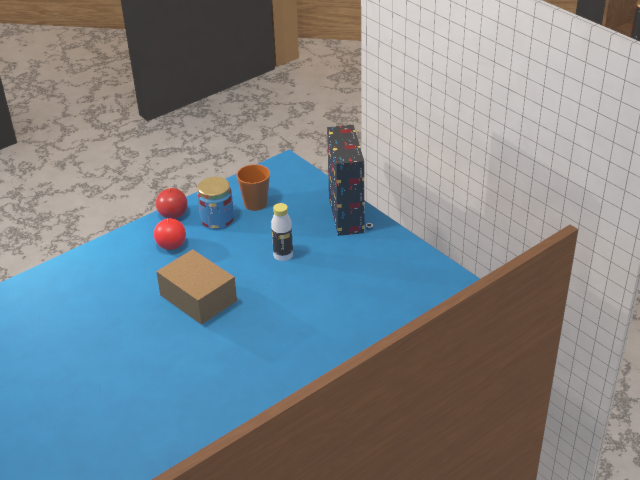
Which object, the surface at (149, 201) or the bottle @ (282, 233), has more distance to the camera?
The surface at (149, 201)
From where this photo was taken, how far away is the box @ (346, 179)? In metres, please. Roughly is fine.
Around 2.2 m
Estimate the camera's range to the cup @ (254, 186). In metres, please. Roughly is fine.
Around 2.3 m
Give an estimate of the distance between the bottle @ (282, 233) and the cup @ (254, 186). In metres, please. Roughly is fine.
Around 0.2 m
